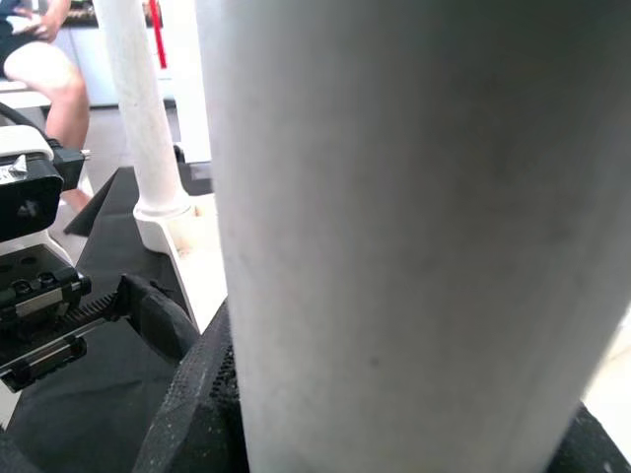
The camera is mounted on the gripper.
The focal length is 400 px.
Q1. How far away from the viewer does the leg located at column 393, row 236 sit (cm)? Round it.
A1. 5 centimeters

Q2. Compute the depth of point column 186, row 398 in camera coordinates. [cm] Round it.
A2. 7 centimeters

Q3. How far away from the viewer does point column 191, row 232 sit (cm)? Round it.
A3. 42 centimeters

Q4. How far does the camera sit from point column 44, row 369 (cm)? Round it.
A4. 19 centimeters

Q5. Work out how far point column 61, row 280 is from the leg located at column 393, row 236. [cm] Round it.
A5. 19 centimeters

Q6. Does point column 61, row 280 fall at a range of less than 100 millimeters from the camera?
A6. no

